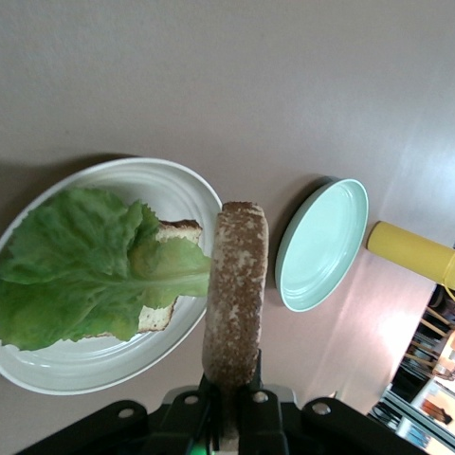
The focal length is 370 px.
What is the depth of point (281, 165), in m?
0.405
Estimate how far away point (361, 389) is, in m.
1.117
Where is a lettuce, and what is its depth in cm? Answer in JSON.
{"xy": [80, 267], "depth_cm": 23.9}
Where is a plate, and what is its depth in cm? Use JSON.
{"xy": [322, 237], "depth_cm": 53.3}
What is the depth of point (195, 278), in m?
0.320
